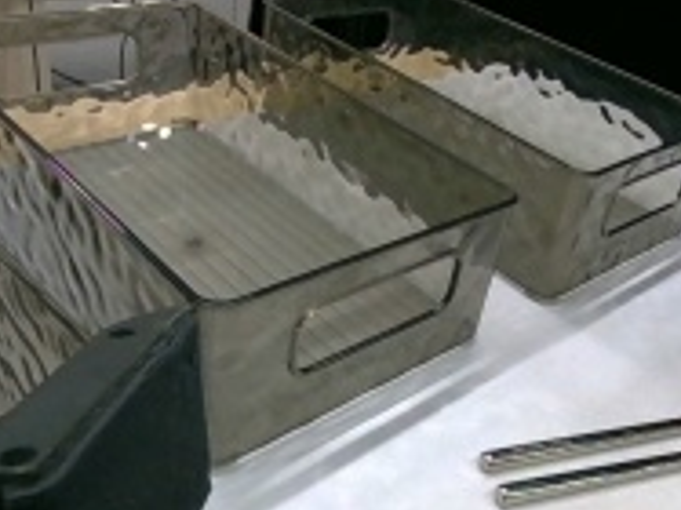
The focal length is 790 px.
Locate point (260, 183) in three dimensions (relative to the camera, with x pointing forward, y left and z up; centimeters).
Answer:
(46.5, 4.4, 4.0)

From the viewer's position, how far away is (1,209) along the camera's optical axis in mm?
370

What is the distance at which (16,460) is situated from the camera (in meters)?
0.07

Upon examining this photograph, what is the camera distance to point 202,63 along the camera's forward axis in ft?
1.61

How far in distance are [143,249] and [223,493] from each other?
8.9cm

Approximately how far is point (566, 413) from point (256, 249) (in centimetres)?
17.3

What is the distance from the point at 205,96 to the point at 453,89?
200mm

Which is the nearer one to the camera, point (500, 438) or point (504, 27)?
point (500, 438)

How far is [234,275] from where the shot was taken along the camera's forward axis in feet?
1.27

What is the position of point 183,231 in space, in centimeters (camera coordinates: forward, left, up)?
(41.2, 7.7, 1.2)

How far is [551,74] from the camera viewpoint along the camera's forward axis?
53.2 cm

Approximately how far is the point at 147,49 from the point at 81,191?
0.21 meters

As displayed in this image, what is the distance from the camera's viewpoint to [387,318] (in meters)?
0.37

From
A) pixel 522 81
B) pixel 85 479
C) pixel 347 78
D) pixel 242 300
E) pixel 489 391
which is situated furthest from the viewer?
pixel 522 81

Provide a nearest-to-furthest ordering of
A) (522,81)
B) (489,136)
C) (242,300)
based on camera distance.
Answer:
(242,300), (489,136), (522,81)

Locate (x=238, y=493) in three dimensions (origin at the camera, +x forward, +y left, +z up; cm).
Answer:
(28.0, 3.5, -8.4)

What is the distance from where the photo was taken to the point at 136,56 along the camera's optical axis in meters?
0.48

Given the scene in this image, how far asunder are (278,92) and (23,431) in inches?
15.18

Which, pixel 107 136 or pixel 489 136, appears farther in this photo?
pixel 107 136

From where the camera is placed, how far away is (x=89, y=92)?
47.2cm

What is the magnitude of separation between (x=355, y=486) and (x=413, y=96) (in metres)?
0.23

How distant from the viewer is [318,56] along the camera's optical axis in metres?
0.48

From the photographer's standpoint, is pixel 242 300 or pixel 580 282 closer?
pixel 242 300
